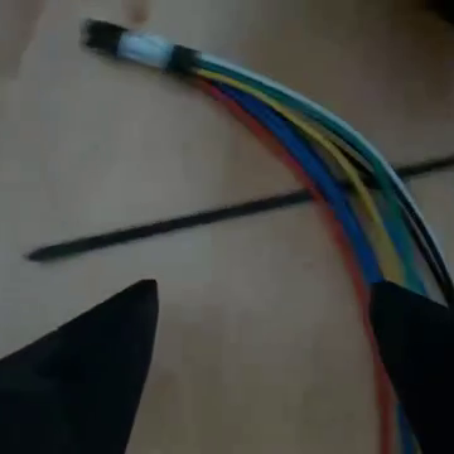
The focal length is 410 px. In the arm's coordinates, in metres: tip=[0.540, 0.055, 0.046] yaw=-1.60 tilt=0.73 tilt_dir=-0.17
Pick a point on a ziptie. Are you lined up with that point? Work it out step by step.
Ziptie: at (197, 221)
Spot straight below the gripper: (242, 319)
Gap right in the image ≈ -0.017 m
Gap up in the image ≈ 0.036 m
Image right, in the arm's axes = (cos(yaw), sin(yaw)) = (cos(-1.60), sin(-1.60)) = (-0.029, -1.000)
Image up, in the arm's axes = (-sin(yaw), cos(yaw)) = (1.000, -0.029)
Move = gap right * image right + gap up * image up = -0.017 * (-0.029, -1.000) + 0.036 * (1.000, -0.029) = (0.036, 0.016) m
Goal = tip + move = (0.540, 0.055) + (0.036, 0.016) = (0.576, 0.071) m
Distance to move = sqrt(0.036^2 + 0.016^2) = 0.039 m
Lined up (within 0.02 m)? 0.039 >= 0.02, so no
